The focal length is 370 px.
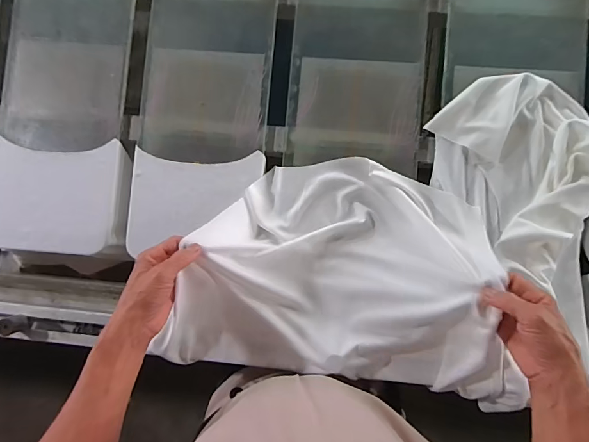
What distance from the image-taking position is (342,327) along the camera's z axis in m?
0.507

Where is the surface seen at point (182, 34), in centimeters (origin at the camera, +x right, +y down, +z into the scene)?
(-17.3, -28.8, 57.4)

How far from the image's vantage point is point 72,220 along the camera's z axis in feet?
1.862

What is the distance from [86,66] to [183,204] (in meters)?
0.268

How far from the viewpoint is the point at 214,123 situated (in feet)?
1.852

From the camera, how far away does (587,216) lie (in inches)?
20.42

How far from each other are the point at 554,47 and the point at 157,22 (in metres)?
0.598

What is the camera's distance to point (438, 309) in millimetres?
472

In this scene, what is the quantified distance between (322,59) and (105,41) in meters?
0.341

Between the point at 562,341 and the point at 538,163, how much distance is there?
0.871 ft

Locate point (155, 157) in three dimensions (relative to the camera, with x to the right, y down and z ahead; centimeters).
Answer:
(-21.2, -9.7, 56.4)

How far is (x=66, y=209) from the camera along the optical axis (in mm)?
567

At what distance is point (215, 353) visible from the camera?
524mm

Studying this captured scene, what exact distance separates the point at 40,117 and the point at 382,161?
53.0 centimetres

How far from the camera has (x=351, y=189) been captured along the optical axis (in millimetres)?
542

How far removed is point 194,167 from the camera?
55.9cm

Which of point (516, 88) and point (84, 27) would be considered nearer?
point (516, 88)

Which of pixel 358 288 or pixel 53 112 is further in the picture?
pixel 53 112

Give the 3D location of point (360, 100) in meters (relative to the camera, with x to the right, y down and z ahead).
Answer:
(0.097, -0.176, 0.544)

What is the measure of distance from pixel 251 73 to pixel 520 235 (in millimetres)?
452
